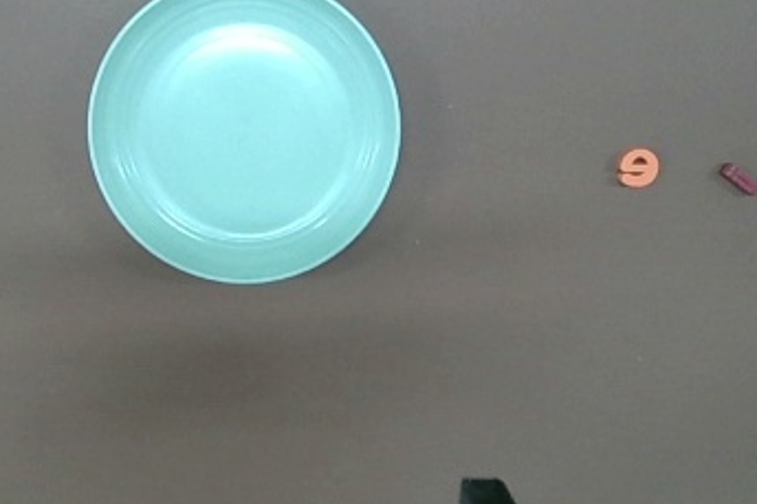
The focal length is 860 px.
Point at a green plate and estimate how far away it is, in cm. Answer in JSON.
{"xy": [243, 124], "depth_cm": 55.7}
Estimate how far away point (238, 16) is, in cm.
54.4
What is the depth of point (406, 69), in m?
0.558
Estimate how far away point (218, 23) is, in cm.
54.5
